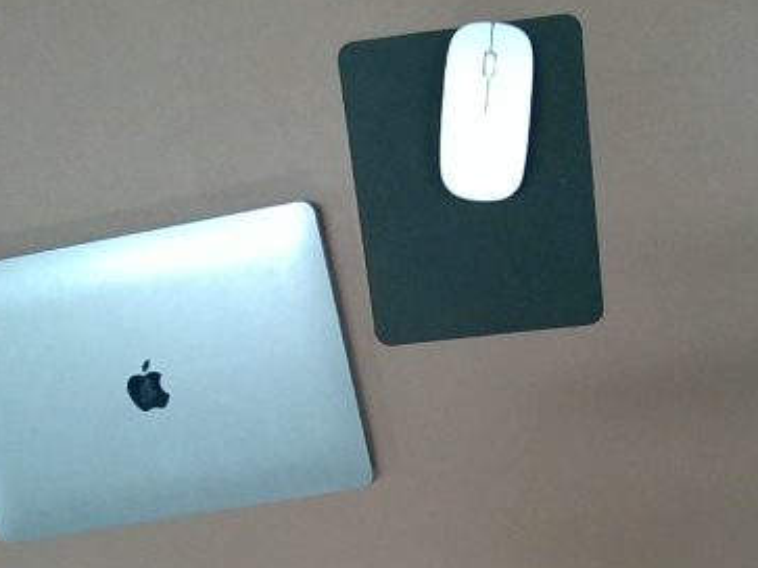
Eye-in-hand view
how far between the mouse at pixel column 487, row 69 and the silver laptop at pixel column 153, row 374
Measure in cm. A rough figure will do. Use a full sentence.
Between the mouse at pixel column 487, row 69 and the silver laptop at pixel column 153, row 374, the distance is 32 cm.
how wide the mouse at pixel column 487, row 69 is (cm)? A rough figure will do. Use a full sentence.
The mouse at pixel column 487, row 69 is approximately 6 cm in width.
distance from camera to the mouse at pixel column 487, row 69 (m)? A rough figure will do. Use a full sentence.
The camera sees the mouse at pixel column 487, row 69 at a depth of 0.52 m.
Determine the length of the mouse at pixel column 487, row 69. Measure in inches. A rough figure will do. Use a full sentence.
The maximum extent of the mouse at pixel column 487, row 69 is roughly 4 in.
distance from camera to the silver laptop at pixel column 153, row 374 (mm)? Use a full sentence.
Looking through the camera, the silver laptop at pixel column 153, row 374 is about 591 mm away.
